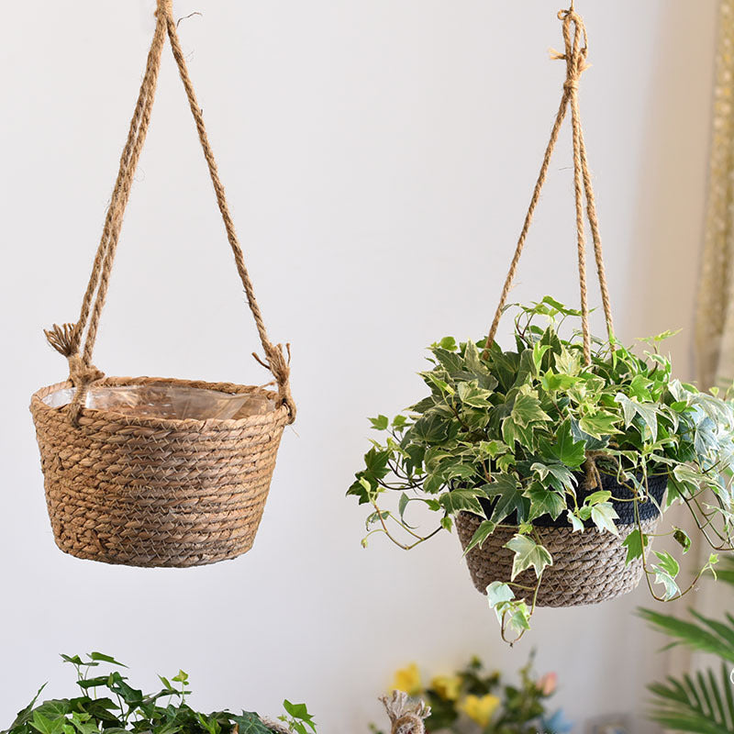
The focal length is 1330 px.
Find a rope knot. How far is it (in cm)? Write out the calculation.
Pixel: (572, 49)
Edges: (572, 5), (573, 91)
Span in the image = sqrt((573 - 572)^2 + (91 - 5)^2) = 86 px
Physical span: about 8.7 cm
Depth = focal length * physical span / span in the image = 1330 * 8.7 / 86 = 134.5 cm
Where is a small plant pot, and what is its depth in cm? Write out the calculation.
Pixel: (157, 478)
Edges: (45, 478), (269, 480)
Span in the image = sqrt((269 - 45)^2 + (480 - 478)^2) = 224 px
Physical span: about 20.2 cm
Depth = focal length * physical span / span in the image = 1330 * 20.2 / 224 = 119.9 cm
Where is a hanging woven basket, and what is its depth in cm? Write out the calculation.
Pixel: (594, 546)
Edges: (566, 606), (571, 5)
Span in the image = sqrt((571 - 566)^2 + (606 - 5)^2) = 601 px
Physical span: about 57.9 cm
Depth = focal length * physical span / span in the image = 1330 * 57.9 / 601 = 128.1 cm
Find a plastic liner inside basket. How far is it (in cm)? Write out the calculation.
Pixel: (168, 402)
Edges: (43, 398), (274, 405)
Span in the image = sqrt((274 - 43)^2 + (405 - 398)^2) = 231 px
Physical span: about 24.1 cm
Depth = focal length * physical span / span in the image = 1330 * 24.1 / 231 = 138.8 cm
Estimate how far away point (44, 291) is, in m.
1.740
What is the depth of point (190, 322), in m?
1.820
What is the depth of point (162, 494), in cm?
119.1
